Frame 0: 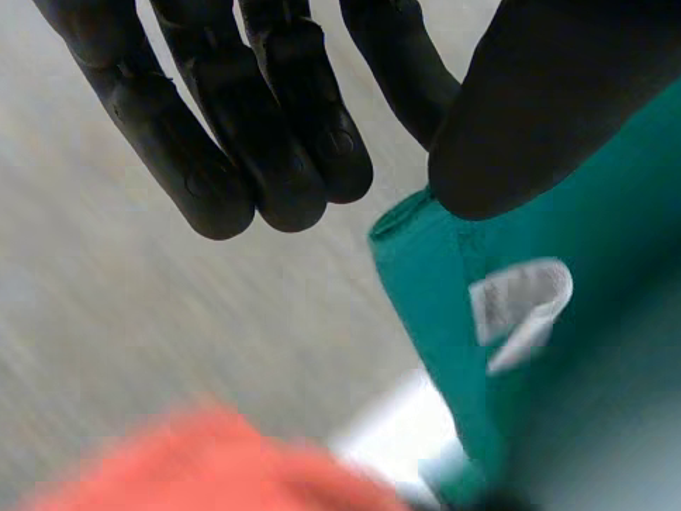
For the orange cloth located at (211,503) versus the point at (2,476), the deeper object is the point at (2,476).
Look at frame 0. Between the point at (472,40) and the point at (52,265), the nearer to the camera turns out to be the point at (52,265).
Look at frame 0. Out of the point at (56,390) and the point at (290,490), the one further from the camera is the point at (56,390).
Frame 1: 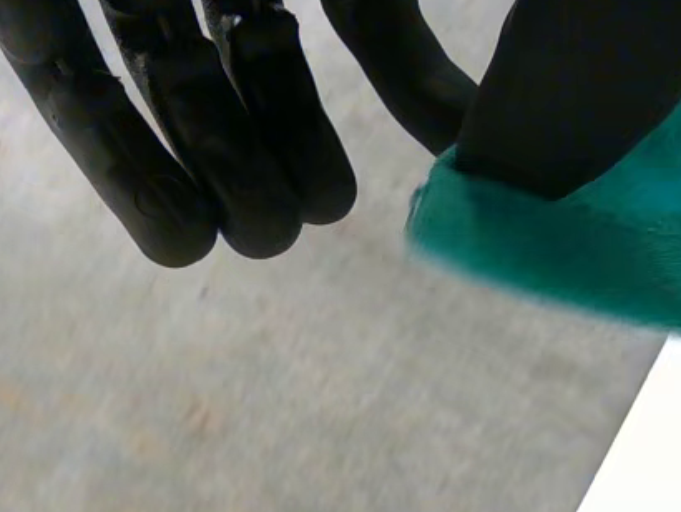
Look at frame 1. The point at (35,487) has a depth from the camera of 67.3 centimetres.
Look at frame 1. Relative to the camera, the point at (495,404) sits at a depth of 75.4 centimetres.
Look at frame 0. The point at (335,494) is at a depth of 26.4 centimetres.
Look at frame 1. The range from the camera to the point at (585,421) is 76.1 centimetres.
